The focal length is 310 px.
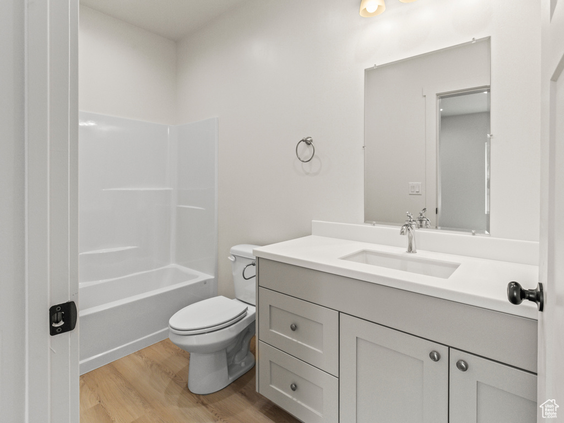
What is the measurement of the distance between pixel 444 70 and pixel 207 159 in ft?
6.22

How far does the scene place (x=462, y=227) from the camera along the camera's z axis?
146cm

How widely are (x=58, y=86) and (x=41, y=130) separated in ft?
0.32

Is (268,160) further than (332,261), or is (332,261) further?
(268,160)

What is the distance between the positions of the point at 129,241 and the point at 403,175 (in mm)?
2343

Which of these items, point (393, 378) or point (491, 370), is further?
point (393, 378)

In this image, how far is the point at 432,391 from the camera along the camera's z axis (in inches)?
40.0

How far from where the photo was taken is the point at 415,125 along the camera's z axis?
1586 mm

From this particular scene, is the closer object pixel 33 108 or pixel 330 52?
pixel 33 108

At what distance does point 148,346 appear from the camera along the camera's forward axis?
7.60 feet

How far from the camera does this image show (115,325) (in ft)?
6.99

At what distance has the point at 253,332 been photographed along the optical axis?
2.05 meters

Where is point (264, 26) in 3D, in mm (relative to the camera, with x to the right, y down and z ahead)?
(-125, -1331, 2213)

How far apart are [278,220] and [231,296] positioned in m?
0.85

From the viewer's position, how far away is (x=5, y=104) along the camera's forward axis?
0.54m

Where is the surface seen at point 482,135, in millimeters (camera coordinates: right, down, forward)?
(910, -344, 1401)

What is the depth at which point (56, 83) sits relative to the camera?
1.95ft

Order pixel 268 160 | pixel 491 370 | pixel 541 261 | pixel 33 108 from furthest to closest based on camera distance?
pixel 268 160 → pixel 491 370 → pixel 541 261 → pixel 33 108

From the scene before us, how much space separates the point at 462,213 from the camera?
4.81 ft

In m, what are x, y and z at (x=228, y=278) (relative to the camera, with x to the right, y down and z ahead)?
(-0.45, 0.57, 2.60)

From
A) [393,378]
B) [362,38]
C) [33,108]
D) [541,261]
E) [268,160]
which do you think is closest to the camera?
[33,108]

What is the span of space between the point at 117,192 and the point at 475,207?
2.63m

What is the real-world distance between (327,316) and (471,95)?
1.19 m
